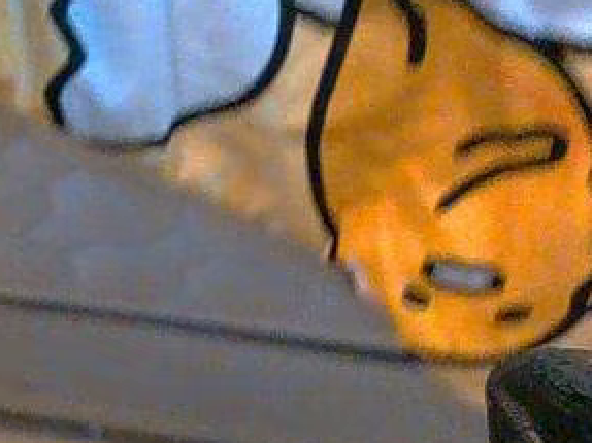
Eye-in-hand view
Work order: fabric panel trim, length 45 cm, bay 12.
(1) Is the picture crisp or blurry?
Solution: Blurry and grainy.
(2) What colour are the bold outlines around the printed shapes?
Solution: Black
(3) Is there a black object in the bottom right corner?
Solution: Yes, there is.
(4) how far between the point at <432, 169> and the point at pixel <401, 38>
Reply in plain English.
Solution: Around 0.052 meters.
(5) distance camera the point at <428, 83>
Reply in plain English.
Solution: It's roughly 0.293 meters from the lens.
(6) Report the depth value at the point at pixel <401, 38>. Reply in plain English.
Solution: 0.285 meters.
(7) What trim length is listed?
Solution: 45 cm
(8) checking depth order, the point at <345, 13> or the point at <442, 235> nearer the camera? Reply in plain English.
Solution: the point at <345, 13>
